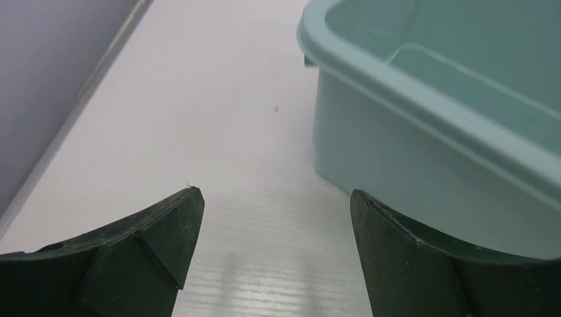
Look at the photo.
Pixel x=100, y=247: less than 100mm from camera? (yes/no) yes
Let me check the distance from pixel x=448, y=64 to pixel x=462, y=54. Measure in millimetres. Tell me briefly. ~14mm
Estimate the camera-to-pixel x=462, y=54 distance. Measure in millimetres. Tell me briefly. Roughly 289mm from the viewpoint.
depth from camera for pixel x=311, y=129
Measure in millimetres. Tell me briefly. Around 288mm.
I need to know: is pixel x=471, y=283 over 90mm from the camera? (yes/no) no
